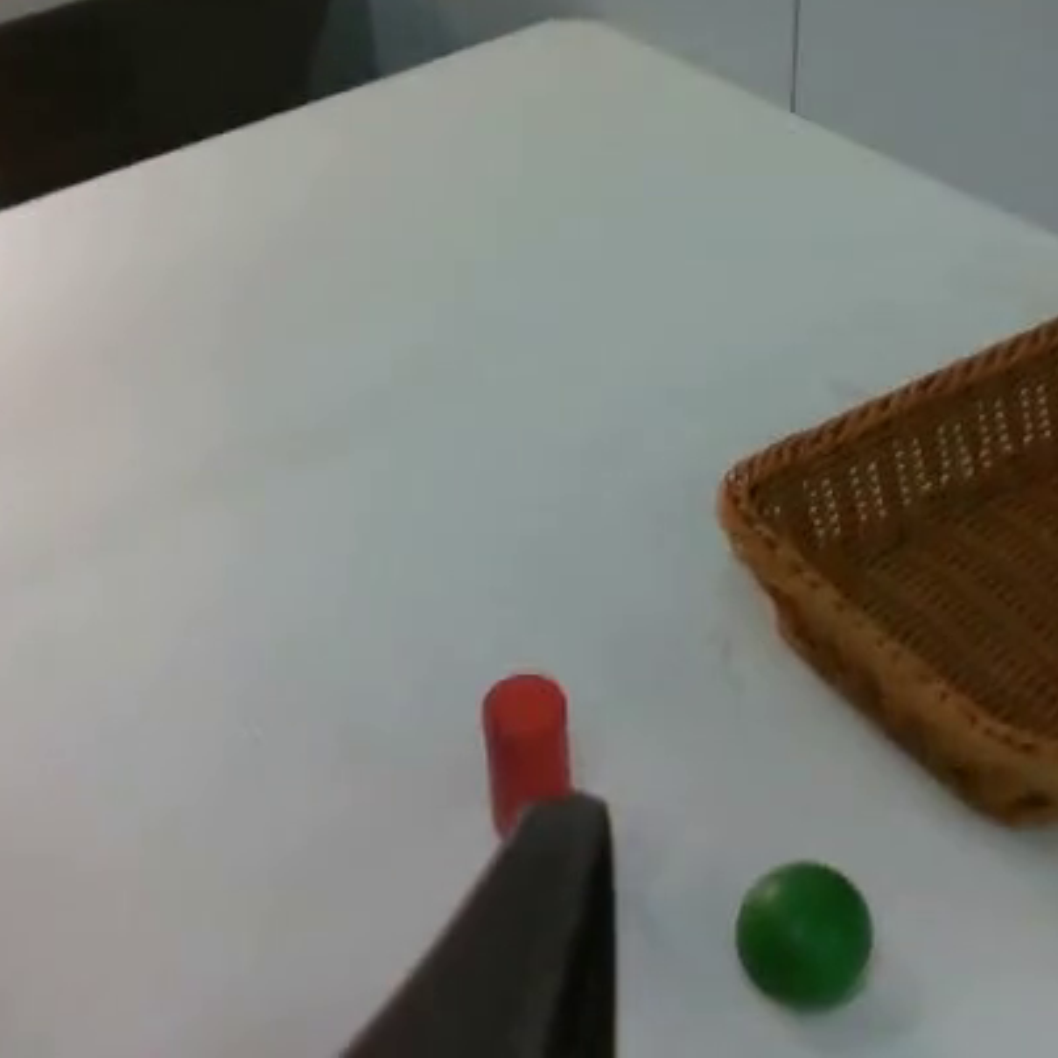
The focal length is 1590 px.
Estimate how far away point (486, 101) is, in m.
1.050
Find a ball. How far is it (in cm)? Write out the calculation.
Location: (804, 920)
Opposite edges: (736, 935), (872, 935)
Span in the image = 872 - 736 = 136 px
True span ≈ 4.3 cm
Distance = focal length · true span / span in the image = 1590 · 4.3 / 136 = 50.3 cm
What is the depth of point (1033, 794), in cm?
56.5
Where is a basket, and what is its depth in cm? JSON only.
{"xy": [962, 547], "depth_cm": 69.1}
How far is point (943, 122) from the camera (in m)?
0.929
